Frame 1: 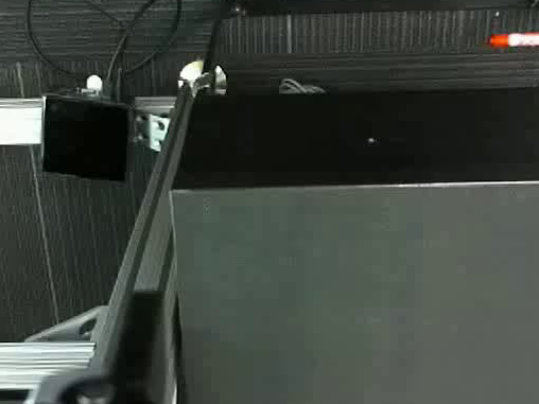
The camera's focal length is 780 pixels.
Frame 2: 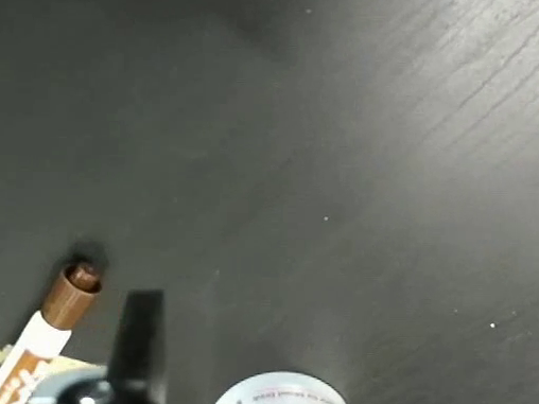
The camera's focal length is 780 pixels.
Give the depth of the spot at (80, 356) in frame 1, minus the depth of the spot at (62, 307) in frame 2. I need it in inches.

7.7

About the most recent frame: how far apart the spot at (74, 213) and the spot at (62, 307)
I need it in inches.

1.5

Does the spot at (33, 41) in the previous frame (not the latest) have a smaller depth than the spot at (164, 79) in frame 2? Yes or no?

No

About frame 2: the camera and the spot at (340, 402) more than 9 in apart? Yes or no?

Yes

